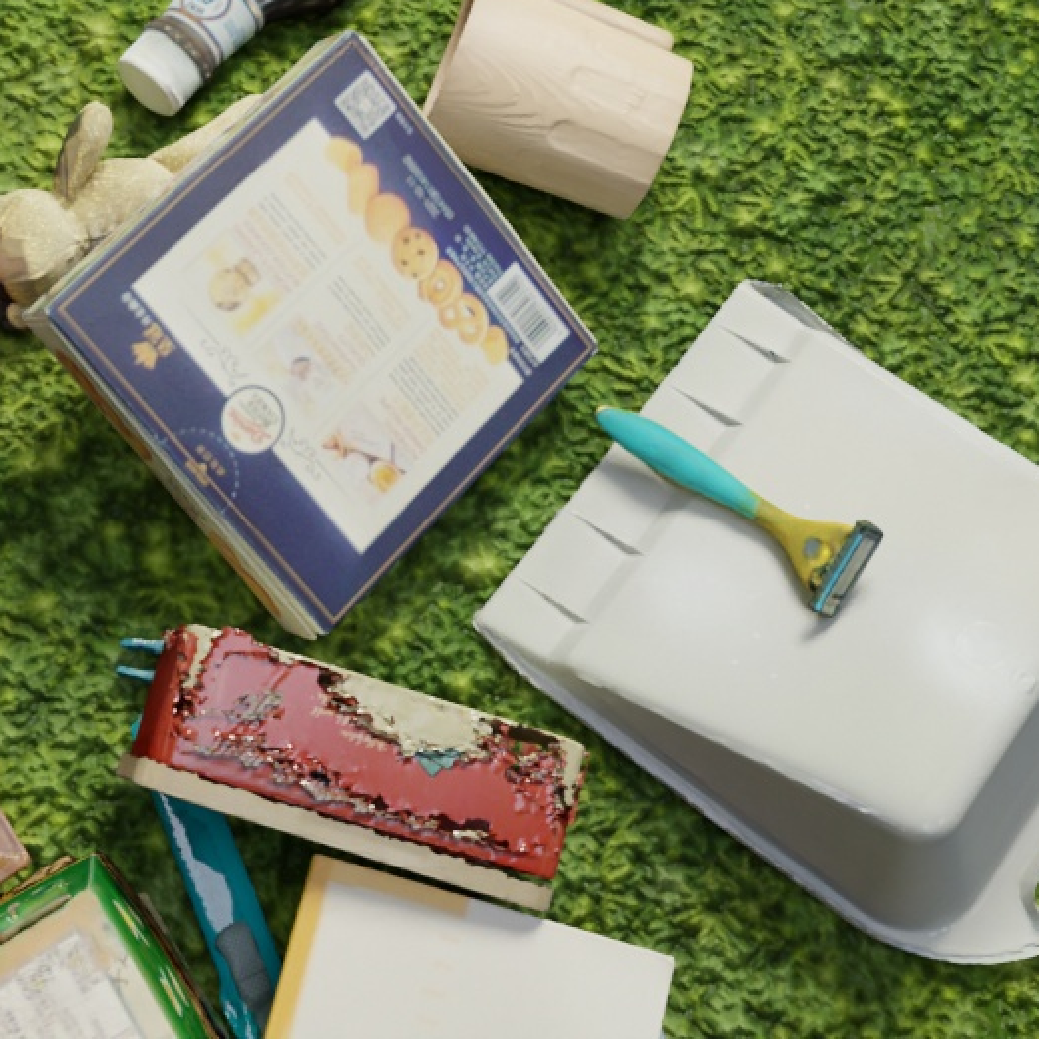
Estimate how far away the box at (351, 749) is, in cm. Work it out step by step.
Edges: (148, 695), (566, 833)
Physical size parallel to the image plane ≈ 17.2 cm
Size in the image = √((566 - 148)² + (833 - 695)²) = 440 px
Focal length ≈ 1830 px
Distance from the camera = focal length · physical size / size in the image = 1830 · 17.2 / 440 = 71.5 cm
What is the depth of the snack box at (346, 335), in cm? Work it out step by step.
Edges: (165, 485), (485, 192)
Physical size parallel to the image plane ≈ 18.2 cm
Size in the image = √((485 - 165)² + (485 - 192)²) = 434 px
Distance from the camera = focal length · physical size / size in the image = 1830 · 18.2 / 434 = 76.7 cm
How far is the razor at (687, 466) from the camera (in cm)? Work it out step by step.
Edges: (595, 414), (879, 546)
Physical size parallel to the image plane ≈ 13.3 cm
Size in the image = √((879 - 595)² + (546 - 414)²) = 313 px
Distance from the camera = focal length · physical size / size in the image = 1830 · 13.3 / 313 = 77.8 cm
